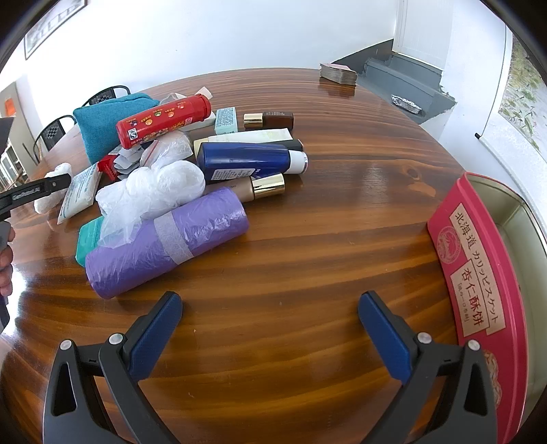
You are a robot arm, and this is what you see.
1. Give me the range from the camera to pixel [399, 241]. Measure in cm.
14.1
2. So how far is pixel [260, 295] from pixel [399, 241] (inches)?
4.4
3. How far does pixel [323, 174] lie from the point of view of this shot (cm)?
18.4
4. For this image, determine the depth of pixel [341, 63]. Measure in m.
1.312
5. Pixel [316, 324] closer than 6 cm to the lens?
no
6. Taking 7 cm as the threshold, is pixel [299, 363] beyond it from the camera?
yes
